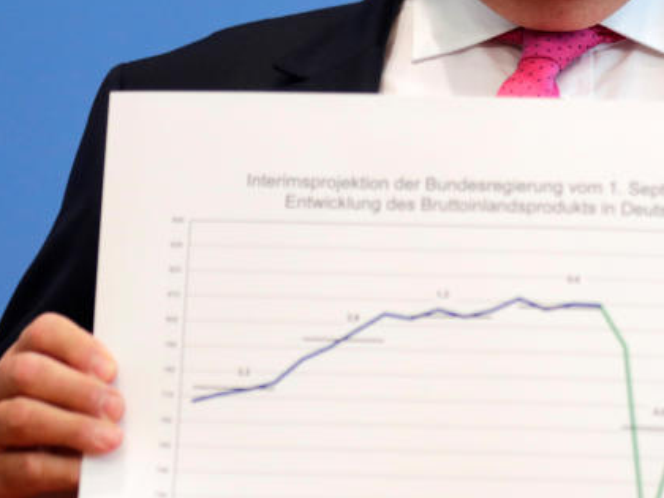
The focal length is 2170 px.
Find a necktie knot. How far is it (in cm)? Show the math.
Position in the image: (547, 57)
Edges: (498, 87), (607, 29)
Span in the image = √((607 − 498)² + (87 − 29)²) = 123 px
Real span ≈ 6.8 cm
Depth = focal length × real span ÷ span in the image = 2170 × 6.8 ÷ 123 = 120.0 cm
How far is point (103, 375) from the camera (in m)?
0.968
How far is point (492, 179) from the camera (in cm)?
96.9
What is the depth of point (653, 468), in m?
0.955
